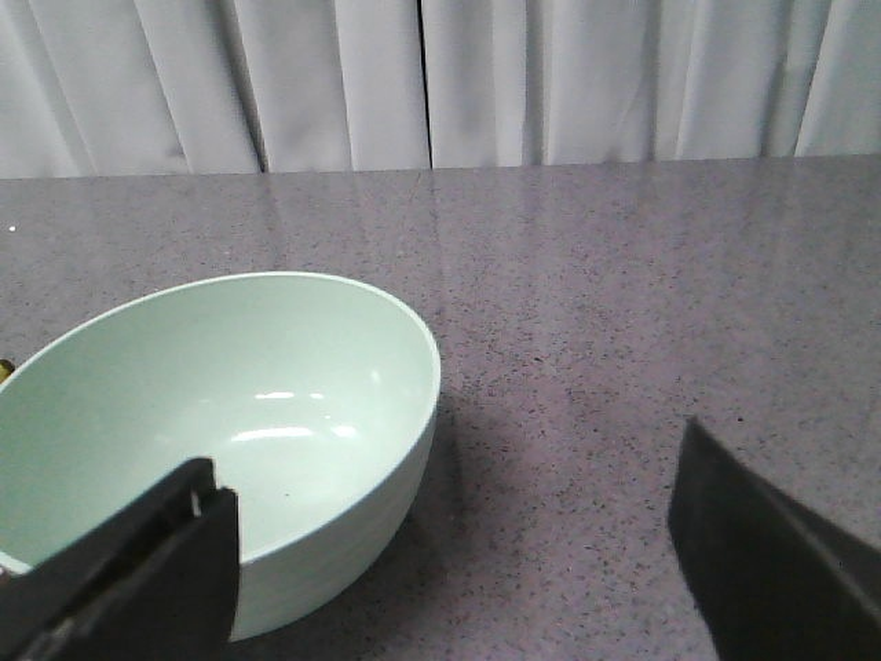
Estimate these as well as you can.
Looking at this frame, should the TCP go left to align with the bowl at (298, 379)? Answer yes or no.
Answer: Yes
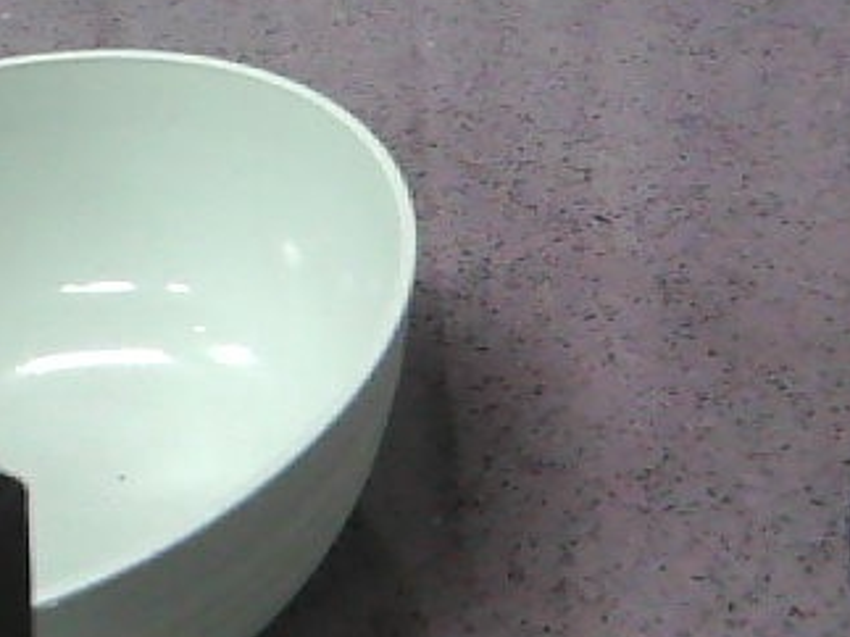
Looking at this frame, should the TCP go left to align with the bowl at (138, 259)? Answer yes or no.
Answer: Yes
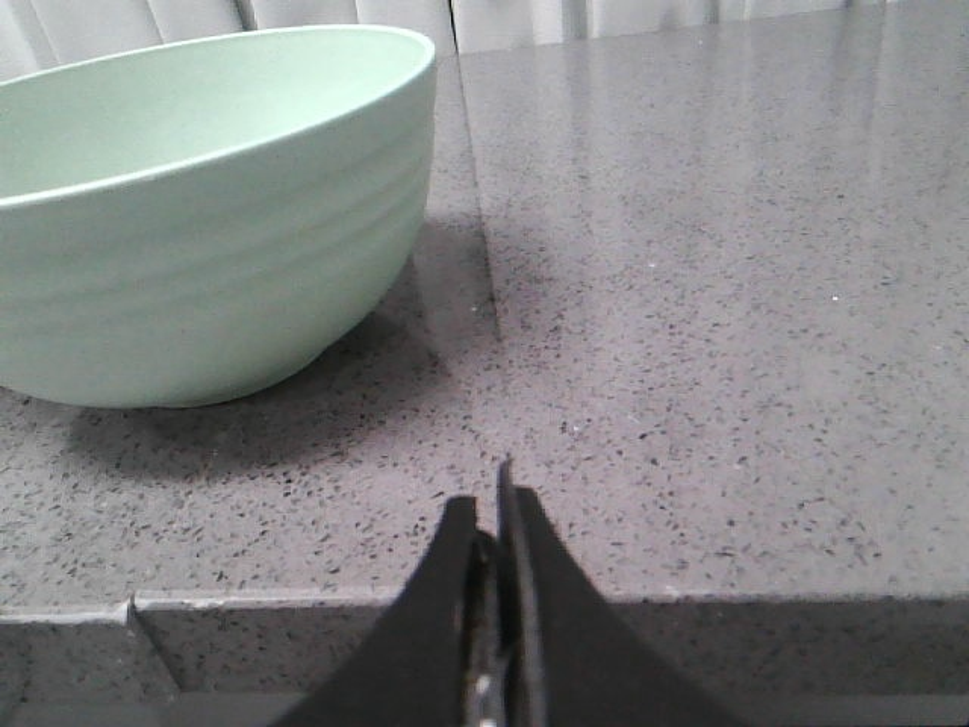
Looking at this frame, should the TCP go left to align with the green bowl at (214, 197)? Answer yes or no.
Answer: Yes
